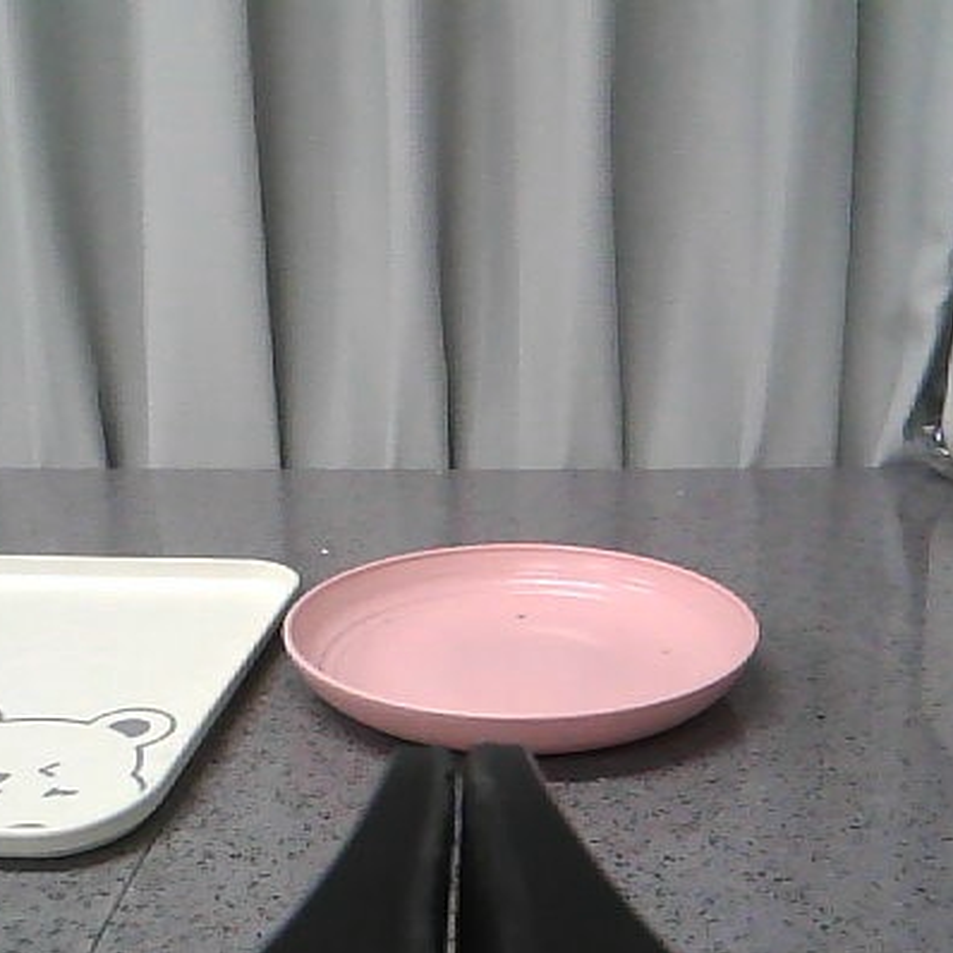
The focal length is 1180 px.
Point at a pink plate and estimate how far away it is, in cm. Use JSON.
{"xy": [544, 647], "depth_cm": 53.2}
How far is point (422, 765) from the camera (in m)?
0.111
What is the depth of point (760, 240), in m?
0.838
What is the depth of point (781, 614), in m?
0.586
